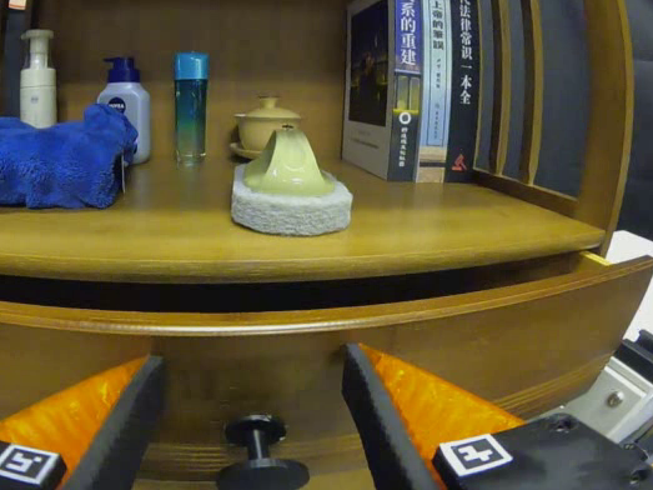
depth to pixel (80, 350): 12.8 centimetres
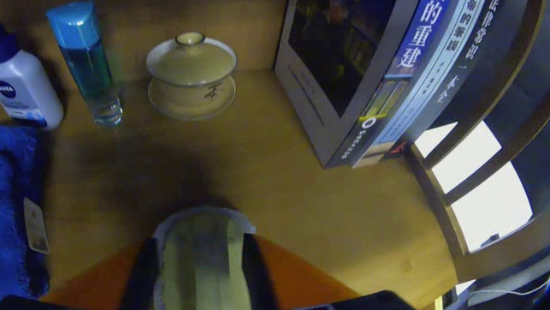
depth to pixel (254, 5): 25.8 centimetres
